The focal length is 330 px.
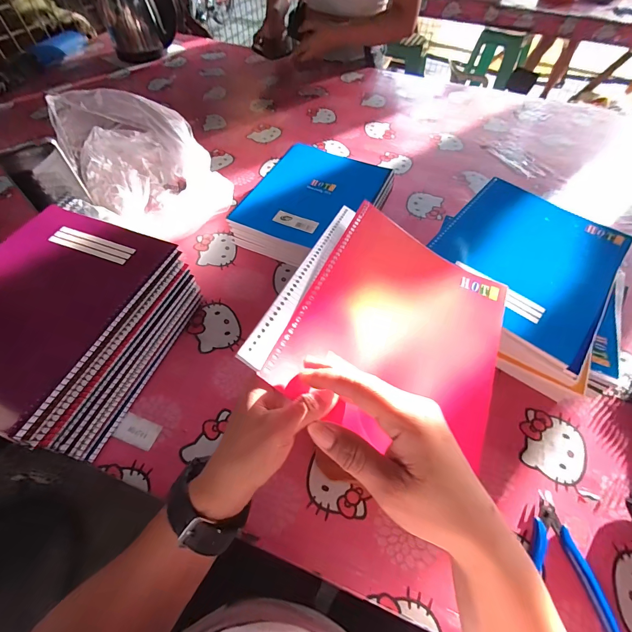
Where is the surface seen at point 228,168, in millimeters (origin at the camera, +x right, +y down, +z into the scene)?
(-186, -313, 701)

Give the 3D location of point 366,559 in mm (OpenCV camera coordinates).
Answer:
(52, 249, 337)

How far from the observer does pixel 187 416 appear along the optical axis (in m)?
0.417

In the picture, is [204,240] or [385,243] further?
[204,240]

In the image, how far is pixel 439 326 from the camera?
1.119 feet

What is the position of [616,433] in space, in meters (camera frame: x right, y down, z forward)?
(0.370, 0.145, 0.406)

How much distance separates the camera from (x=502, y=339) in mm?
358

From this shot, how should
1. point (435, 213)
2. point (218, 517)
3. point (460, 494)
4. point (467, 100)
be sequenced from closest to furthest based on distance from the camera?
point (460, 494) → point (218, 517) → point (435, 213) → point (467, 100)

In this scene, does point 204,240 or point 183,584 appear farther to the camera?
point 204,240

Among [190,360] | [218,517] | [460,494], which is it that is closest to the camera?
[460,494]

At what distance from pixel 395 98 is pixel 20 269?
93.4cm

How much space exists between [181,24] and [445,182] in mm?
1347

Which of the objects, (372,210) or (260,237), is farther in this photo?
(260,237)

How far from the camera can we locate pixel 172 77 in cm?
96.0

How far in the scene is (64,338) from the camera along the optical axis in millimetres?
523

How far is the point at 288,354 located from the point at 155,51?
124.2cm

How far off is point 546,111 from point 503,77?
1.662 m

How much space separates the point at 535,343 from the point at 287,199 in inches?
16.26

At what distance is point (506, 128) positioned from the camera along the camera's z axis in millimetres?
818

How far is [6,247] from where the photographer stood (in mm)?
387

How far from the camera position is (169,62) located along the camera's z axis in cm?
102.3

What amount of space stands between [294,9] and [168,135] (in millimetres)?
841

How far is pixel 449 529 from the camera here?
0.181 metres
